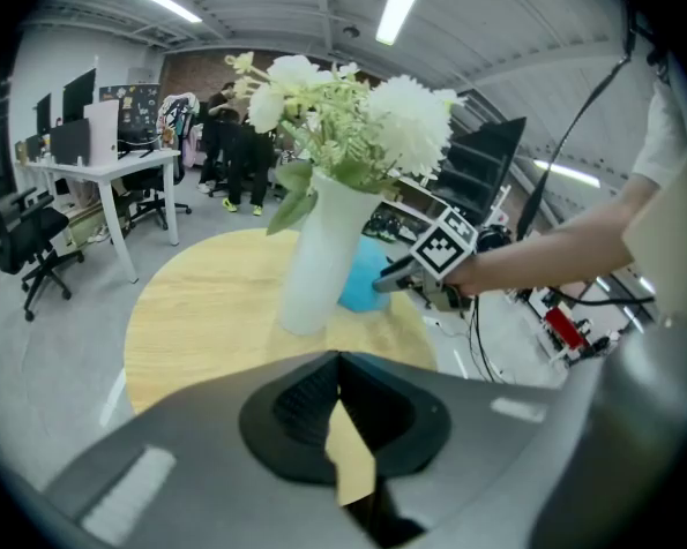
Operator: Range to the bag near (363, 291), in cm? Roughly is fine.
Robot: Estimated at 35 centimeters.
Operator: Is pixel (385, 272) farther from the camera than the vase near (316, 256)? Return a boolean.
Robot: true
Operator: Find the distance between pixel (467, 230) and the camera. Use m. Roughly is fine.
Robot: It's roughly 0.23 meters from the lens.
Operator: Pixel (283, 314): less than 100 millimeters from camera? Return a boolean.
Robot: false
